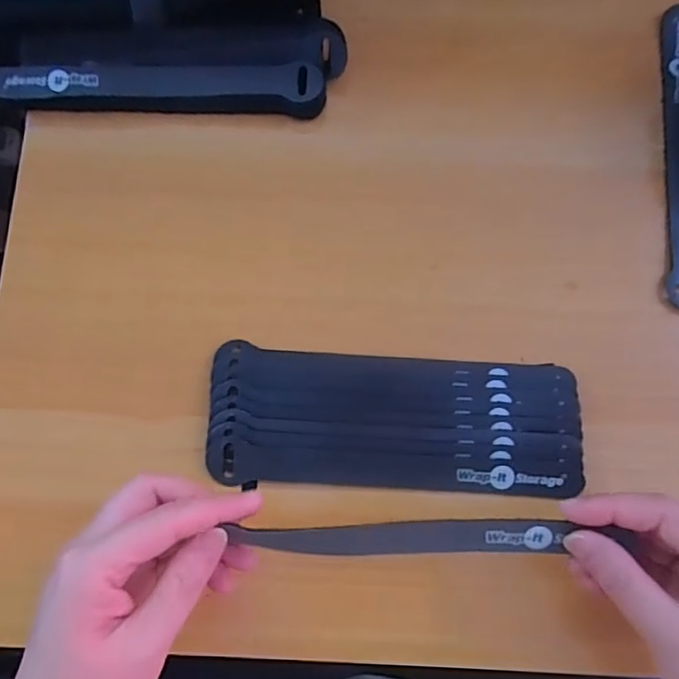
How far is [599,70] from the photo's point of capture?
0.387 metres

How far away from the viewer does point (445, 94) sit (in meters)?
0.393

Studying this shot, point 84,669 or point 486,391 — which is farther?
point 486,391

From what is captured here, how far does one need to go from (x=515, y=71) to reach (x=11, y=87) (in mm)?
328

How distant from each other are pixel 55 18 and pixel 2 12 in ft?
0.113

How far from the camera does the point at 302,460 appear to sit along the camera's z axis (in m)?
0.319

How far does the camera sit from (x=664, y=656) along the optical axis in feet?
0.781

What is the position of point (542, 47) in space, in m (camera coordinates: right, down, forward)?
(0.139, -0.201, 0.399)

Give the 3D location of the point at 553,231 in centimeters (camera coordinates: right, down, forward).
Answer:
(13.0, -6.6, 35.4)

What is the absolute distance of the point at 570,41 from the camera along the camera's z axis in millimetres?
400

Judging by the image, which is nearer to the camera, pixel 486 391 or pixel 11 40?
pixel 486 391

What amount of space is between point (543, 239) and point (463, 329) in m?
0.076

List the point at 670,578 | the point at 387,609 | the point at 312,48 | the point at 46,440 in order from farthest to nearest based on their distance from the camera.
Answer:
1. the point at 387,609
2. the point at 312,48
3. the point at 46,440
4. the point at 670,578

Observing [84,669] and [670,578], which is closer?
[84,669]

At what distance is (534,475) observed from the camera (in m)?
0.312

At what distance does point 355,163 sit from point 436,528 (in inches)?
8.94

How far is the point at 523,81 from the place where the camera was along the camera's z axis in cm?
38.7

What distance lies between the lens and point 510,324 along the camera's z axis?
0.337 metres

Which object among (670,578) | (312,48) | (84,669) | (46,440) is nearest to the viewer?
(84,669)

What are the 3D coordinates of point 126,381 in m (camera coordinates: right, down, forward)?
(-0.125, 0.024, 0.340)

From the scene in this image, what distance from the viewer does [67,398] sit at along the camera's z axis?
0.336 meters

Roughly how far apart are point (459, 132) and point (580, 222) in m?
0.096

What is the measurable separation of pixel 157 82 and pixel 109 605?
0.990 feet
